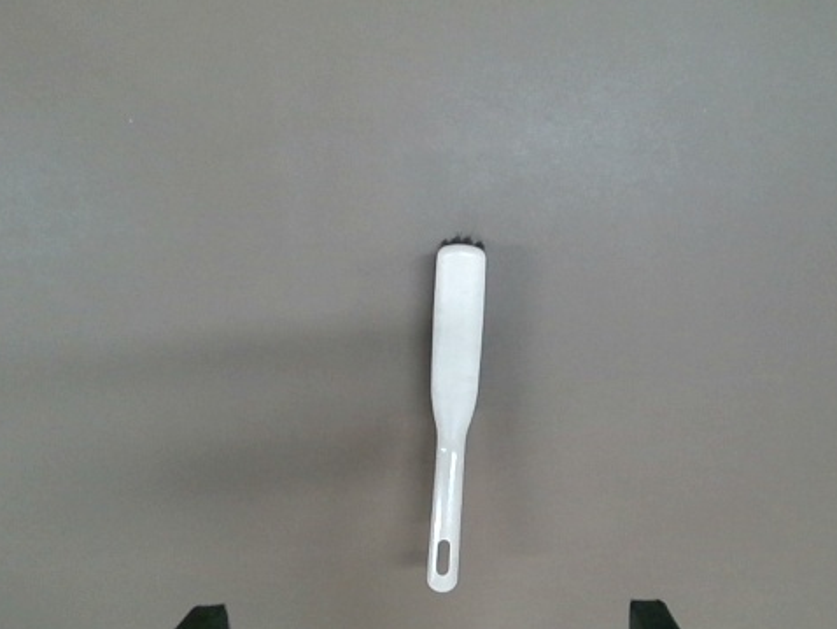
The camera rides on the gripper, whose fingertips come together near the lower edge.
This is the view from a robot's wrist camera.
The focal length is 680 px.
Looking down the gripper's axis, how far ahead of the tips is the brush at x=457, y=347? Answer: 38.6cm
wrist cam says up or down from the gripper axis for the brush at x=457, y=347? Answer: up
